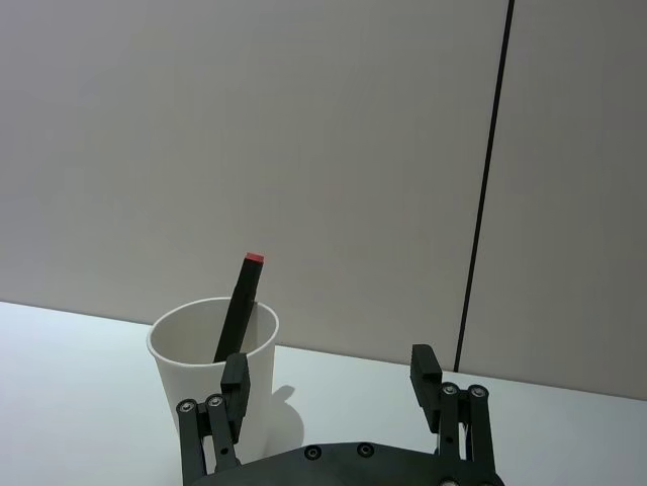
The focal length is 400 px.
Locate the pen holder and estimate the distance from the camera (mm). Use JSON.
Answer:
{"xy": [188, 355], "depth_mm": 300}

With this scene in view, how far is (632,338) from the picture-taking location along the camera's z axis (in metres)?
0.351

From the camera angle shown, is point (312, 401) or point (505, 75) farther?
point (312, 401)

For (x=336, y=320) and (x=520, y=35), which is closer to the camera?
(x=520, y=35)

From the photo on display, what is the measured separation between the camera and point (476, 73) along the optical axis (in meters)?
0.310

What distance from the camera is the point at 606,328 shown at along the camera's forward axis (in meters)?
0.353

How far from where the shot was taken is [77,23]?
37.3 centimetres

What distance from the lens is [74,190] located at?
0.441m

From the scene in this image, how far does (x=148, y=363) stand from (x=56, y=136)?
0.862ft

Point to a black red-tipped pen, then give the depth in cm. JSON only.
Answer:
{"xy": [242, 299], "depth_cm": 29.6}

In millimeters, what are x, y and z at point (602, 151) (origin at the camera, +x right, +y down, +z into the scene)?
(218, -71, 306)

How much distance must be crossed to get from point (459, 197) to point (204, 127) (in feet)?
0.803

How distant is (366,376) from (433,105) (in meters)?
0.259

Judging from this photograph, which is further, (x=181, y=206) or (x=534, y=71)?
(x=181, y=206)

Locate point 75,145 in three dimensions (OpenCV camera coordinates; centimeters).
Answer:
(-26.2, -10.4, 42.0)

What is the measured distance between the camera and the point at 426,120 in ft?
1.084

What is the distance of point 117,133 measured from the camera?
40.4 cm

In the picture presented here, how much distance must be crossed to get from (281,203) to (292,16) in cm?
16.1

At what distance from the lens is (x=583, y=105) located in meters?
0.299
